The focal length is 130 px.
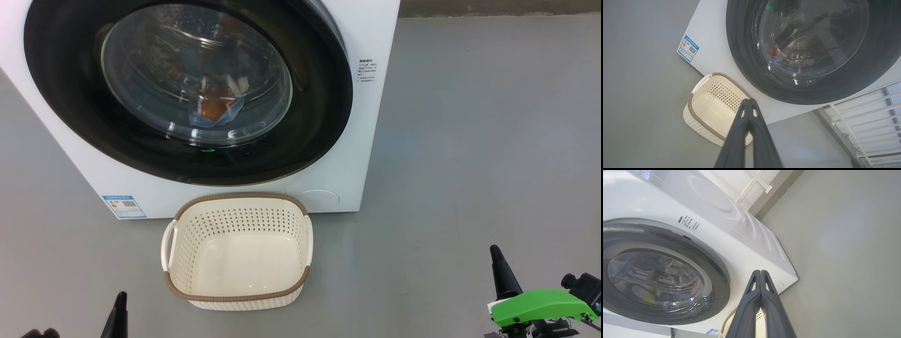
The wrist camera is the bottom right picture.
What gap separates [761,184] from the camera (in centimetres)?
99.8

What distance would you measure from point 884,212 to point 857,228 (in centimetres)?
8.2

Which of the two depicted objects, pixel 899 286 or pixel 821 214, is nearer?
pixel 899 286

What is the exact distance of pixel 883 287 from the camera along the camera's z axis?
0.297 meters

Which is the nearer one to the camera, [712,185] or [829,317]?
[829,317]

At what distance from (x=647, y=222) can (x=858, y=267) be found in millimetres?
573

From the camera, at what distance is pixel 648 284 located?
48.4 cm

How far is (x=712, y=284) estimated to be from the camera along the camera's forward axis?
0.408 meters

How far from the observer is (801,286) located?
498mm

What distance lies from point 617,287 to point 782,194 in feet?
3.433

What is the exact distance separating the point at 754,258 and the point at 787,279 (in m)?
0.168

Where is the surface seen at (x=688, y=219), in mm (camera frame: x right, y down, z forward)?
(-155, -85, 322)

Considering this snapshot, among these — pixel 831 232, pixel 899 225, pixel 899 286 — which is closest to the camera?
pixel 899 286

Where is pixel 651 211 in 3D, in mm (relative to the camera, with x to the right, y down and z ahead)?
(-234, -100, 303)

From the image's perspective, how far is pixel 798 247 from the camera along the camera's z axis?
61.0cm

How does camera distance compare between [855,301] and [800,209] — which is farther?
[800,209]

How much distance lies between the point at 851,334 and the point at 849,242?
280mm

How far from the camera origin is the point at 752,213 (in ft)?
3.455

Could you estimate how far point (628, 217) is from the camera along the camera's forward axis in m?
0.302

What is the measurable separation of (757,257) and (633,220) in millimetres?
324

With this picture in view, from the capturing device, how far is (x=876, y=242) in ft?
1.163

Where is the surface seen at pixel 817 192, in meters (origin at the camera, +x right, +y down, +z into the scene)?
(0.362, -0.341, 0.690)

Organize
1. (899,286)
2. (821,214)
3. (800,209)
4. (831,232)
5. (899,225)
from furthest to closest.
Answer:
1. (800,209)
2. (821,214)
3. (831,232)
4. (899,225)
5. (899,286)
